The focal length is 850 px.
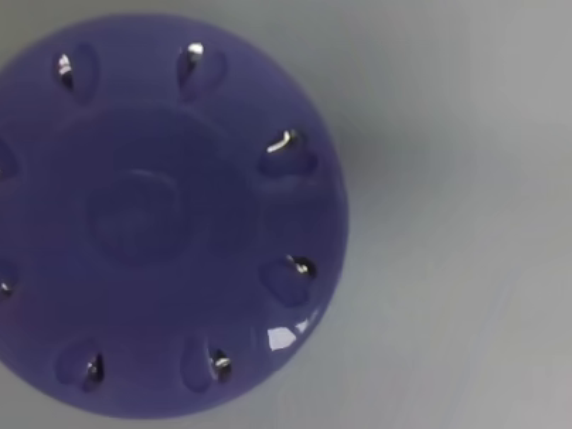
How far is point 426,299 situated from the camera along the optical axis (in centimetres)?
20.0

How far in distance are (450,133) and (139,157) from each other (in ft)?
0.267

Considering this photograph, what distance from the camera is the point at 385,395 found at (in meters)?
0.202

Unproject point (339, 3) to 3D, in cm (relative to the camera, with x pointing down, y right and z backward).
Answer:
(-4.9, 1.2, -19.7)

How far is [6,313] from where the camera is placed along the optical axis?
151mm

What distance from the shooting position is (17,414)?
0.204 metres

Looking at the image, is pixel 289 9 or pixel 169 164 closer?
pixel 169 164

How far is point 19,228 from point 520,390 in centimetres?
11.9

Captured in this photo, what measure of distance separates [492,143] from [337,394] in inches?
2.68

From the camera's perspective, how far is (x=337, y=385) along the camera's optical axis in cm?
20.2

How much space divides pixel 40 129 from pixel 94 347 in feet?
0.130

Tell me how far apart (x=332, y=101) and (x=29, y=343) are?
0.088 meters

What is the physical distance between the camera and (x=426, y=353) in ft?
0.660

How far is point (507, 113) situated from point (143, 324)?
0.099 m

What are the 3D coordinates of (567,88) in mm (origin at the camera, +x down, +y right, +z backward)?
(-29, 64, -197)

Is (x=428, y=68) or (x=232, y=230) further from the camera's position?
(x=428, y=68)

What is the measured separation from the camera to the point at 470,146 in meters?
0.198

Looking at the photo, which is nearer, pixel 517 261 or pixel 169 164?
pixel 169 164

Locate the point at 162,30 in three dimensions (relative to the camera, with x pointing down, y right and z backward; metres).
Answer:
(-0.032, -0.022, -0.148)

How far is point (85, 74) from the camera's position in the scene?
5.81 inches

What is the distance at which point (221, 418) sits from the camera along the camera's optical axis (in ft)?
0.667
